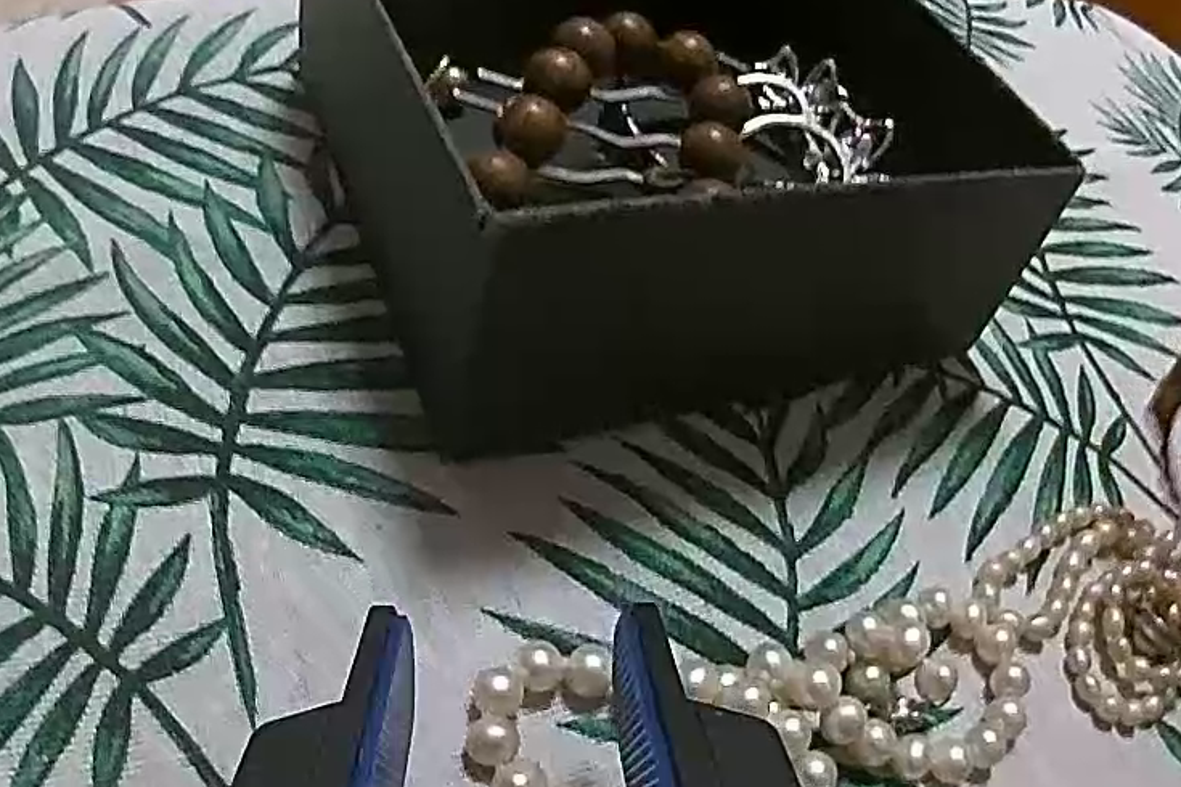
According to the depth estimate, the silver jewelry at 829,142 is 21cm from the camera.
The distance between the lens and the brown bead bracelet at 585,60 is 19cm.
